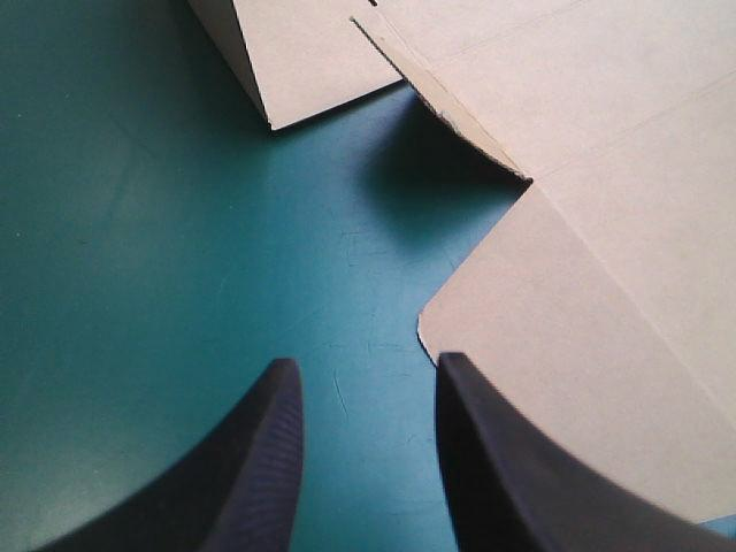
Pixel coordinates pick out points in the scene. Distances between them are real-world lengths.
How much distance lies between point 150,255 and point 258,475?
231 mm

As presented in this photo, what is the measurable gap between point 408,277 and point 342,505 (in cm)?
10.8

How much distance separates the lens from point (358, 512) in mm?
239

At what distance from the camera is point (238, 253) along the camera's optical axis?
29.0 cm

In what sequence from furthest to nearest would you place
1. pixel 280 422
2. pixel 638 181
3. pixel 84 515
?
1. pixel 638 181
2. pixel 84 515
3. pixel 280 422

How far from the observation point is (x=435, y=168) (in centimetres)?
31.3

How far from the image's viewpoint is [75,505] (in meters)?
0.239

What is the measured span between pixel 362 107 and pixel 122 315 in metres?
0.172

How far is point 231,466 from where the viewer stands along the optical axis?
0.255 ft

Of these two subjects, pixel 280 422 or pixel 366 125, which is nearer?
pixel 280 422

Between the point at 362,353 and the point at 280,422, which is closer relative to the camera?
the point at 280,422

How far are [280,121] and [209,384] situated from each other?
150 millimetres

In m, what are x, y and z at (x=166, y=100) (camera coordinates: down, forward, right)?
(-0.086, 0.332, -0.115)

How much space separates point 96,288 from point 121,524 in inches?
9.46

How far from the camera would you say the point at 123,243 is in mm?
292

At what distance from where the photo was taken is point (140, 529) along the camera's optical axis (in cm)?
6.3

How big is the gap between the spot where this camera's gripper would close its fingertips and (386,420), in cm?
14.3

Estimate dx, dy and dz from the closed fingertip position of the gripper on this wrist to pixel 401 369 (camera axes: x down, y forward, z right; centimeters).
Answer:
(2.5, 14.5, 1.6)

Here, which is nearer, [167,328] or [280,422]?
[280,422]

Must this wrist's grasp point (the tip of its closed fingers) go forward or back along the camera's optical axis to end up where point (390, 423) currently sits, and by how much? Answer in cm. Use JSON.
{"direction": "forward", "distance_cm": 13.4}

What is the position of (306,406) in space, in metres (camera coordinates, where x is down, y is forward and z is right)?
(0.072, 0.257, -0.026)

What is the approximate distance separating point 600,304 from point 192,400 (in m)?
0.197

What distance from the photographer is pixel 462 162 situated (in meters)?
0.315

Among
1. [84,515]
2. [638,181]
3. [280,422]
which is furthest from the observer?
[638,181]

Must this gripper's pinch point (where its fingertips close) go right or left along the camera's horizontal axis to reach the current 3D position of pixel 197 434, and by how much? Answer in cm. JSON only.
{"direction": "left", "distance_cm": 7.5}

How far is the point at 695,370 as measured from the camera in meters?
0.263

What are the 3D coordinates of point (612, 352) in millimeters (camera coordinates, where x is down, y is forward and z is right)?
(49, 266, 116)
